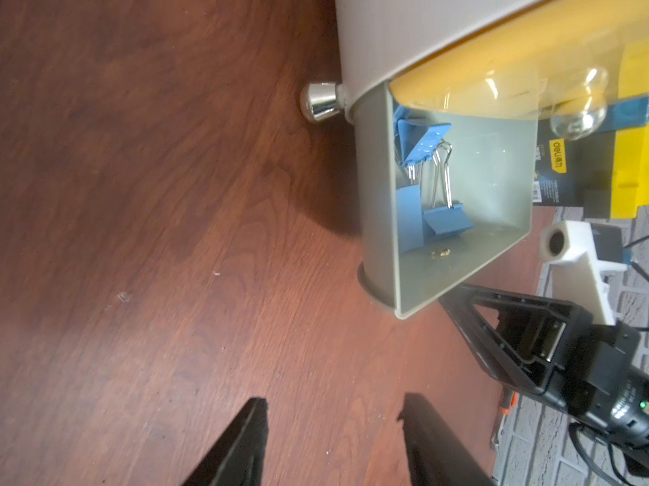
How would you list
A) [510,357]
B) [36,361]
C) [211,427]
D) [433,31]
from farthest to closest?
[510,357]
[211,427]
[36,361]
[433,31]

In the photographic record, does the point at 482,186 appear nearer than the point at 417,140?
No

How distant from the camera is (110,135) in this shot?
0.130m

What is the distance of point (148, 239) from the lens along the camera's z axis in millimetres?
143

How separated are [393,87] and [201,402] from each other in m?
0.189

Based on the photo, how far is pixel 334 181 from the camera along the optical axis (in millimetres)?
214

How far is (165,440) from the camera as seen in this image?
156 mm

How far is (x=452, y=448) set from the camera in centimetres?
6.6

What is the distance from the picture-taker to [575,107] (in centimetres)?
13.8

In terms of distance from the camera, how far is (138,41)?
0.436ft

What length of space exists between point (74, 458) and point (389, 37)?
0.221 m

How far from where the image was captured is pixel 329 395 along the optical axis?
9.30 inches

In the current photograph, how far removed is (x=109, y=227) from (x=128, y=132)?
4.2 cm

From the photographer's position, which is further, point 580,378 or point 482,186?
point 482,186

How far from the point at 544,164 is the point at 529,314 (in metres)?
0.255

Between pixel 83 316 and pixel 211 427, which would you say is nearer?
pixel 83 316

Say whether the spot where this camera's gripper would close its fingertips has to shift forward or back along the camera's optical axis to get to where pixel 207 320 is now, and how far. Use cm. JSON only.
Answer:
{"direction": "forward", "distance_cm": 7.1}

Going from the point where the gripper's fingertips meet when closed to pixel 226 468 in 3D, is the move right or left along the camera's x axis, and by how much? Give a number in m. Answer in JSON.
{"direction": "left", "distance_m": 0.028}

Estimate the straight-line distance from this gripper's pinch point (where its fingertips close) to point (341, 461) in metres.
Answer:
0.216

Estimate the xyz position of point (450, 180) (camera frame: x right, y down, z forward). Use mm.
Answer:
(127, -58, 269)

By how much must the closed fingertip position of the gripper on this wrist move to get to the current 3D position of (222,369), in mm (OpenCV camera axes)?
(-69, 22, 80)

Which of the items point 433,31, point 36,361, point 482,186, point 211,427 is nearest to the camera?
point 433,31

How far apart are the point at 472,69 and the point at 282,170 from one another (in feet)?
0.403

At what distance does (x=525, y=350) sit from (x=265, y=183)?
0.233 metres

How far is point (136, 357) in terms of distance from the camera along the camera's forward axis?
0.145 m

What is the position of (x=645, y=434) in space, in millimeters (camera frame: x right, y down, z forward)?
(238, 133, 185)

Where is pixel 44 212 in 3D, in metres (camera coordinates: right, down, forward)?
(-0.115, -0.012, 0.119)
